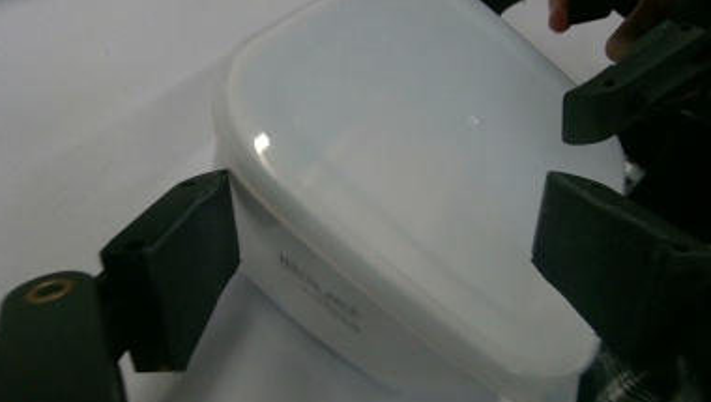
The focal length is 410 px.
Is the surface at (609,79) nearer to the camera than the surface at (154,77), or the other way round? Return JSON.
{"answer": "surface at (609,79)"}

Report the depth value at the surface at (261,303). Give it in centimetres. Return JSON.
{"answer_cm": 13.5}

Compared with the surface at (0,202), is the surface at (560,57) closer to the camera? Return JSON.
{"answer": false}

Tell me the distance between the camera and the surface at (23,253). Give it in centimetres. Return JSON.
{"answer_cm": 11.4}

